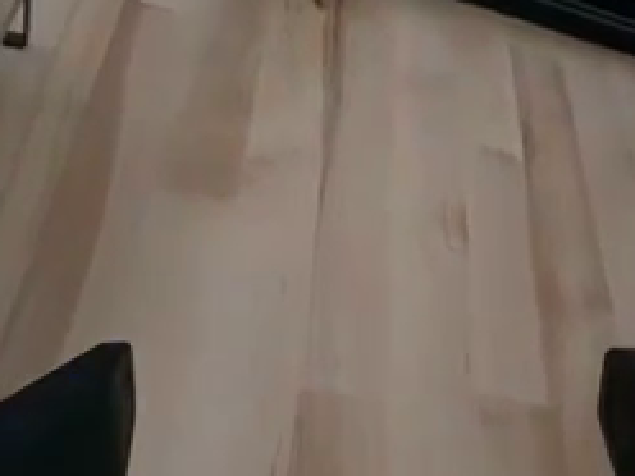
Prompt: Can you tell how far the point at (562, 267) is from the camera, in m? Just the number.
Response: 0.502

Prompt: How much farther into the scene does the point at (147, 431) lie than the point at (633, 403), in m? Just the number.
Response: 0.257

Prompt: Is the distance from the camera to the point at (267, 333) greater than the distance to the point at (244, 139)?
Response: No

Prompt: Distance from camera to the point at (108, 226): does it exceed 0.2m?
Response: Yes

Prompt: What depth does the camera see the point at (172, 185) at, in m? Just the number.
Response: 0.449

